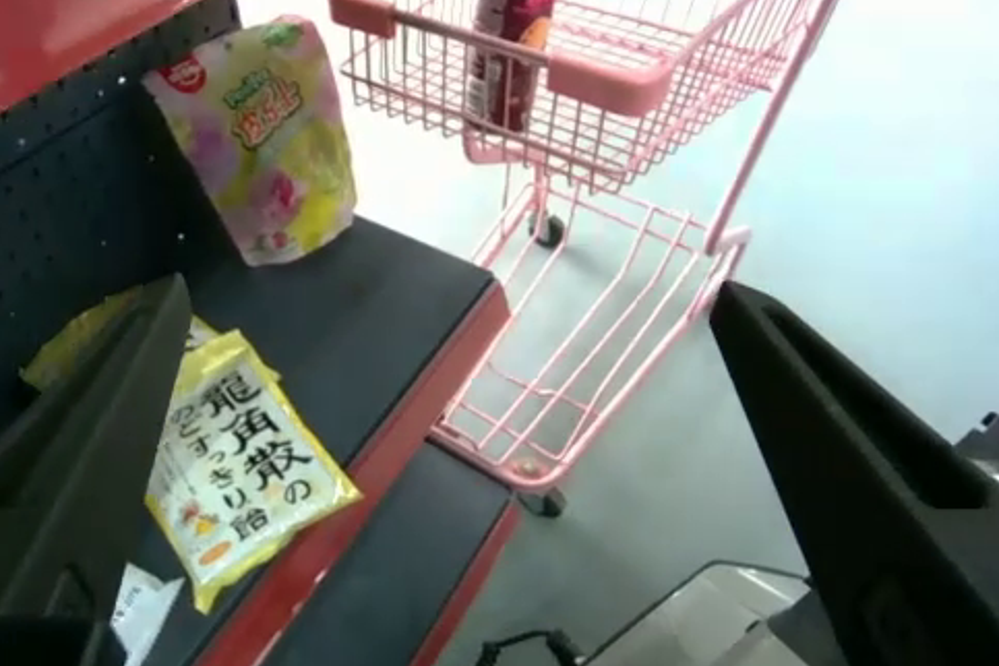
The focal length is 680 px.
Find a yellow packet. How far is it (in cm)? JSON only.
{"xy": [247, 482], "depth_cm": 48.8}
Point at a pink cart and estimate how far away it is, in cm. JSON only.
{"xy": [633, 83], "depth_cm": 47.2}
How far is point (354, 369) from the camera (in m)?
0.58
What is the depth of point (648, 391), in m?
1.19
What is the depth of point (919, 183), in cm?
146.3
